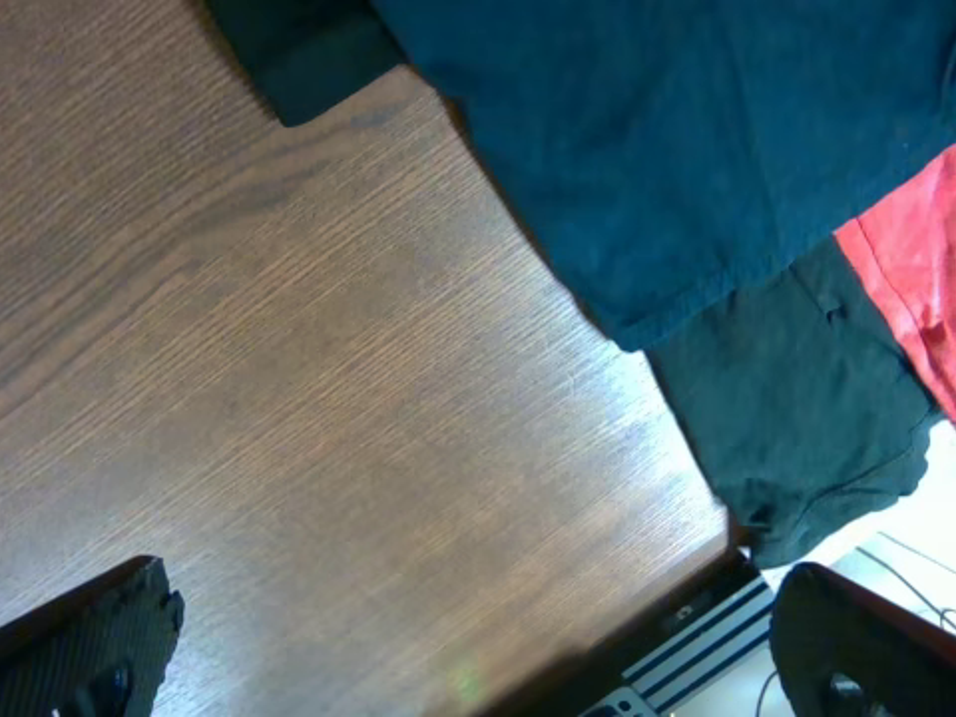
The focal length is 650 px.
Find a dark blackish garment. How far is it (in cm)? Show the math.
Location: (807, 415)
Edges: (700, 465), (898, 346)
Size in pixels = sqrt((898 - 700)**2 + (465 - 346)**2) = 231 px
Real size ~ 11.9 cm
Distance = focal length * real size / size in pixels = 650 * 11.9 / 231 = 33.5 cm
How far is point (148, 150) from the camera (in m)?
0.238
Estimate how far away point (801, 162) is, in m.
0.270
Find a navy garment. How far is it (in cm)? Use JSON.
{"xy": [698, 128], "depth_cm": 25.9}
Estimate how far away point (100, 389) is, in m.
0.267
